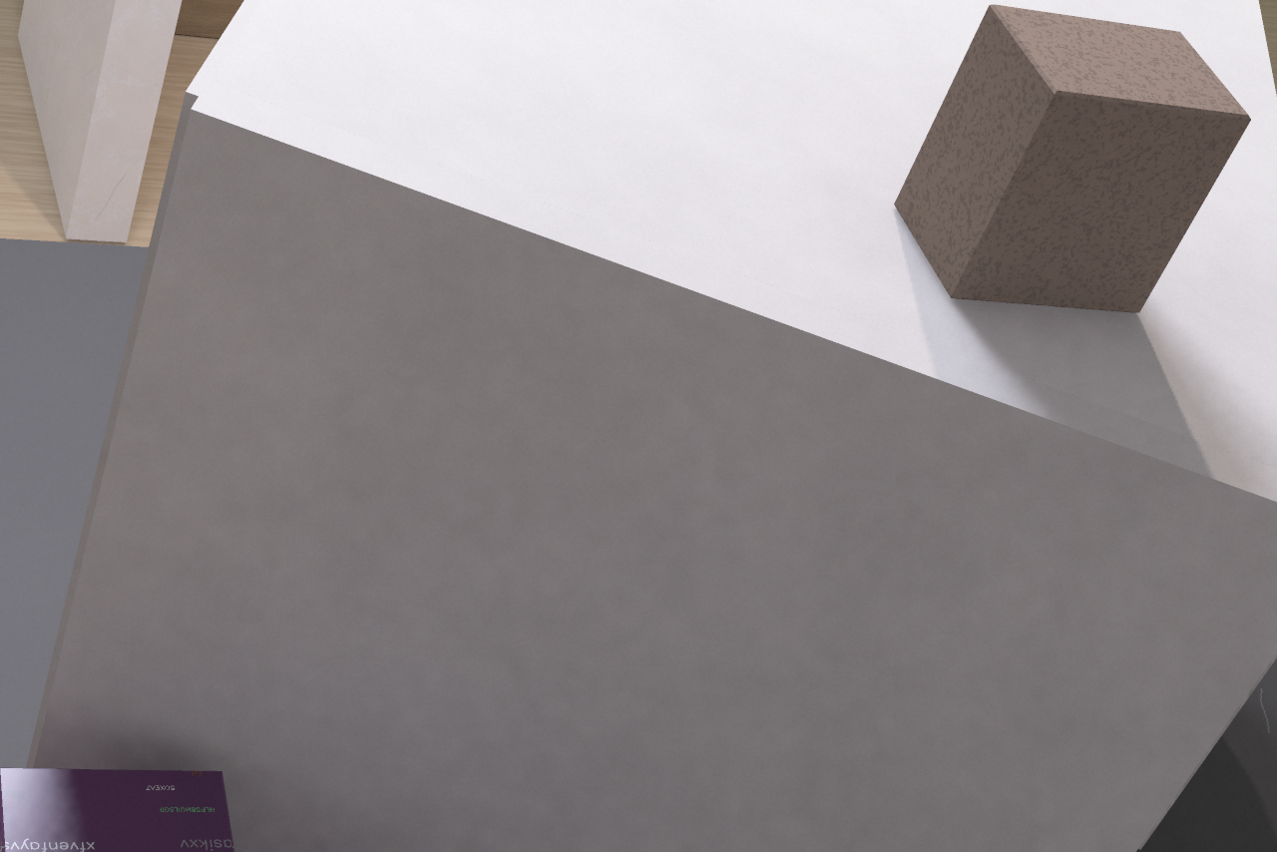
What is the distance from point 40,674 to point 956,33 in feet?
1.279

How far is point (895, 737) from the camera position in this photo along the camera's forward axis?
2.070 ft

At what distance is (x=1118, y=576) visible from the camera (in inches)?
23.11

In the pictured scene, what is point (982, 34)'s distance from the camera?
22.90 inches

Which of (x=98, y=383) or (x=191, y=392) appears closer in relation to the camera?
(x=191, y=392)

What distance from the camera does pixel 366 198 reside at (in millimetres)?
551

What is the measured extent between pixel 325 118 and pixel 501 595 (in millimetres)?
142

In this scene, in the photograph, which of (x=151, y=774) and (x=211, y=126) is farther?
(x=151, y=774)

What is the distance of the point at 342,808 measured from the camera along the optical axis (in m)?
0.679

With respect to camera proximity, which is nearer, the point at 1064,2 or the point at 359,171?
the point at 359,171

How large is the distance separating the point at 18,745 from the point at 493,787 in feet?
0.673

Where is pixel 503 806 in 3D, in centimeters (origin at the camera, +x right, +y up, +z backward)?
(-4.0, -11.3, -66.9)

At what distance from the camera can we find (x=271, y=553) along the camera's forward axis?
62.3cm

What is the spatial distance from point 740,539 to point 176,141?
0.178 meters

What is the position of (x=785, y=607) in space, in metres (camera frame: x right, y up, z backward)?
(0.040, -0.049, -0.609)

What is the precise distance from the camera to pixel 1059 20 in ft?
1.916

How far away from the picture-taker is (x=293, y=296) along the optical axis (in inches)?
22.50
